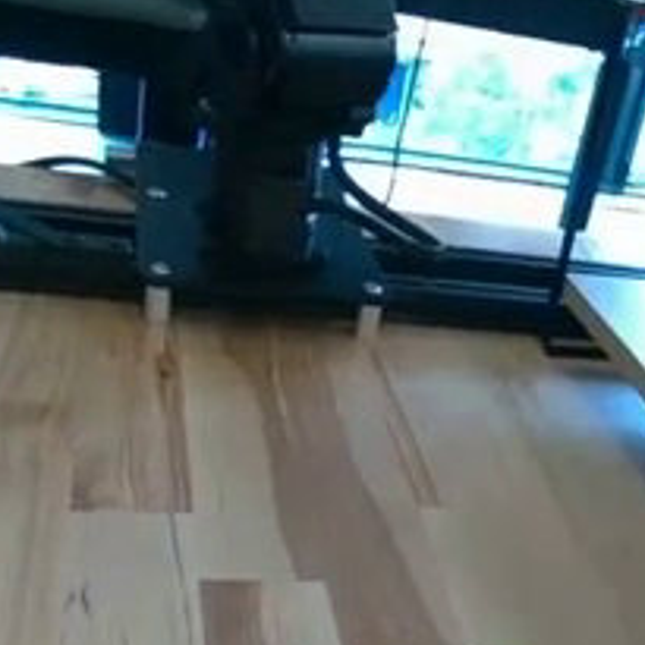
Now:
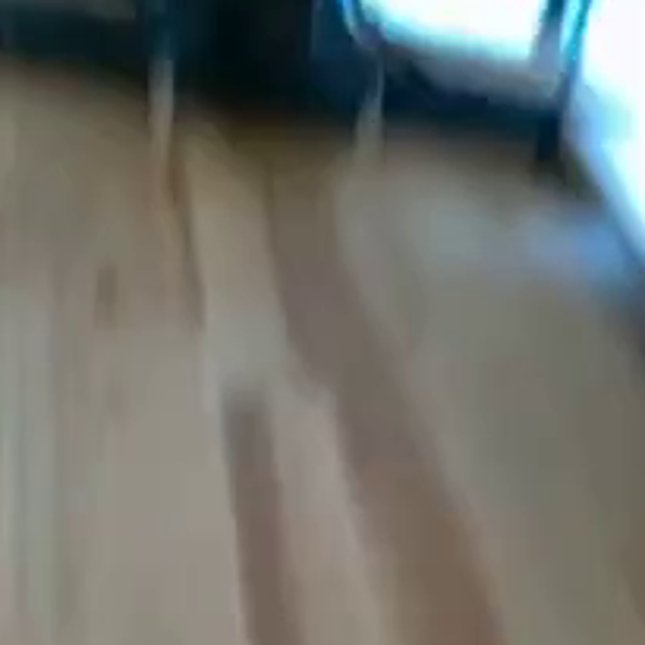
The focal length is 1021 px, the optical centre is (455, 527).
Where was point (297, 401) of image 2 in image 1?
[288, 589]
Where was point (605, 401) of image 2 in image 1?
[638, 569]
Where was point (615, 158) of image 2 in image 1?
[625, 326]
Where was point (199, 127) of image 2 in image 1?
[195, 337]
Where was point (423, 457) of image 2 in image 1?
[432, 642]
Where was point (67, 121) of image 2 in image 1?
[61, 335]
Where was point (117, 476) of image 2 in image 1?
out of view
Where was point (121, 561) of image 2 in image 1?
out of view
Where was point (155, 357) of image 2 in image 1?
[132, 552]
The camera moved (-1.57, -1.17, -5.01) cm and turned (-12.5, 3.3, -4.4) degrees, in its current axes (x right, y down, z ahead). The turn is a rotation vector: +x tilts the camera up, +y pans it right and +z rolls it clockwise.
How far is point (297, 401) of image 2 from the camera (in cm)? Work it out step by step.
In image 1: (288, 589)
Lens distortion: small
Corrected for the turn = (288, 589) rotated by (12.5, -3.3, 4.4) degrees = (229, 349)
Shift in x = 229 - 297 = -68 px
Pixels from centre = 229 - 455 = -226 px
Depth = (focal length × move right - pixels from centre × move ahead) / shift = (1021 × (-1.57) - (-226) × (-5.01)) / (-68) = (-1602.97 - 1132.26) / (-68) = -2735.23 / (-68) = 40.2 cm
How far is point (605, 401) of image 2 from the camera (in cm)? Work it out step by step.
In image 1: (638, 569)
Lens distortion: small
Corrected for the turn = (638, 569) rotated by (12.5, -3.3, 4.4) degrees = (585, 357)
Shift in y = 357 - 401 = -44 px
Pixels from centre = 357 - 527 = -170 px
Depth = (focal length × move down - pixels from centre × move ahead) / shift = (1021 × (-1.17) - (-170) × (-5.01)) / (-44) = (-1194.57 - 851.7) / (-44) = -2046.27 / (-44) = 46.5 cm
